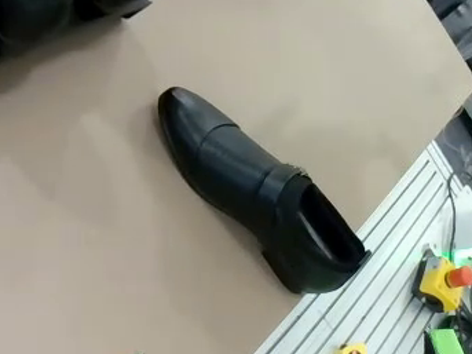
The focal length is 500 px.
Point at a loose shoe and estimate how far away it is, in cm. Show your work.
Position in the image: (259, 190)
Edge pixels: (164, 91), (346, 283)
Size in the image = √((346 − 164)² + (283 − 91)²) = 265 px
Actual size ≈ 27.0 cm
Distance from the camera = focal length × actual size ÷ size in the image = 500 × 27.0 ÷ 265 = 50.9 cm
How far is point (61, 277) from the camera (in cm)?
41.2
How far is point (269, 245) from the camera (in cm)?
51.5
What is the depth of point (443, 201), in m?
1.03
